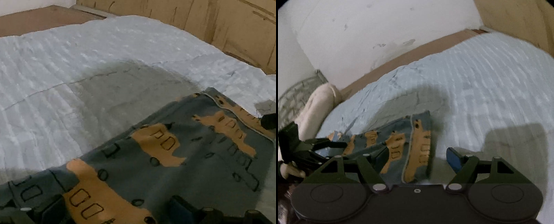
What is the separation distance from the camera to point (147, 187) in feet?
0.508

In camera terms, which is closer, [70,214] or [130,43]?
[70,214]

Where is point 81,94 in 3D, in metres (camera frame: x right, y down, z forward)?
(-0.070, -0.023, 0.254)

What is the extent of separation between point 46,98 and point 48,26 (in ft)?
2.041

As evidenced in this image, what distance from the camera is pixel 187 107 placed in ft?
0.795

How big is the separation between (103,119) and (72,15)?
2.814 ft

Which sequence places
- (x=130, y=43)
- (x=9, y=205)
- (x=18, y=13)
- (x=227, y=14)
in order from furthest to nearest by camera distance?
1. (x=18, y=13)
2. (x=227, y=14)
3. (x=130, y=43)
4. (x=9, y=205)

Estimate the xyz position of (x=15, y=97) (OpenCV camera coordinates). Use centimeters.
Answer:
(-15.2, -2.3, 22.7)

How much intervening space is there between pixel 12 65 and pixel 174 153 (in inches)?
11.08

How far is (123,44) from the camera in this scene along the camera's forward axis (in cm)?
42.6

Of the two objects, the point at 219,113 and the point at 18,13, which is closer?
the point at 219,113

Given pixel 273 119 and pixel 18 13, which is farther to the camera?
pixel 18 13

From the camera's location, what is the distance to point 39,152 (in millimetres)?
172

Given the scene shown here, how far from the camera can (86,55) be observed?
1.148 feet

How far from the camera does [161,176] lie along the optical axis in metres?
0.164

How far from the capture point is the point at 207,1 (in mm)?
686

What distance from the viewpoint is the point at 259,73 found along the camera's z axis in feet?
1.582

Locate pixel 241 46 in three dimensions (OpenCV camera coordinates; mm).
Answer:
(376, -252, 664)

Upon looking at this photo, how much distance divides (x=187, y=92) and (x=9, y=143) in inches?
10.02

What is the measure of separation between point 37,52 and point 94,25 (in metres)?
0.225

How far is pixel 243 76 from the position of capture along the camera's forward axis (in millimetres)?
444

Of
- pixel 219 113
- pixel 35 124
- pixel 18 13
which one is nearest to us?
pixel 35 124

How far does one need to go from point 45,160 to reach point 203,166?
0.143m
